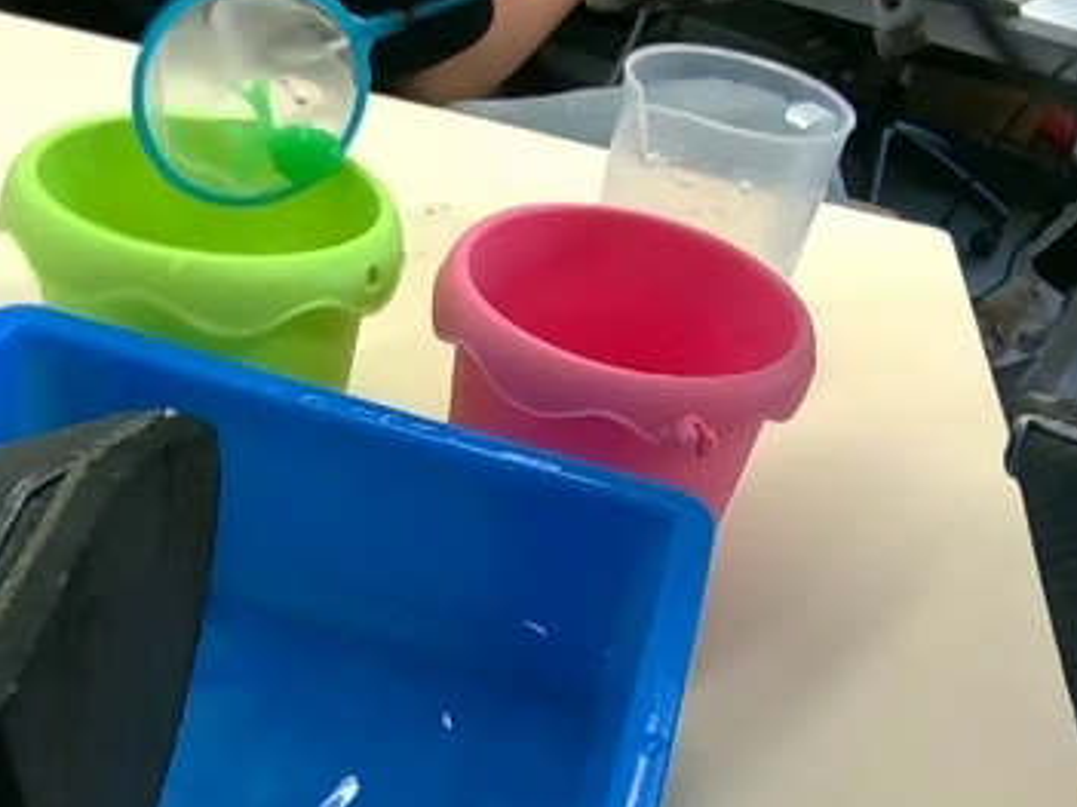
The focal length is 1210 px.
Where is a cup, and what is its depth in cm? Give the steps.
Location: (725, 151)
Edge pixels: (620, 104), (826, 186)
Apparent size = √((826 − 620)² + (186 − 104)²) = 222 px
True size ≈ 8.5 cm
Distance = focal length × true size ÷ apparent size = 1210 × 8.5 ÷ 222 = 46.3 cm
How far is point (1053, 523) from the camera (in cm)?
9.3
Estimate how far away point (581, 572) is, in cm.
30.4
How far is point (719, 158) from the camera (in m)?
0.441
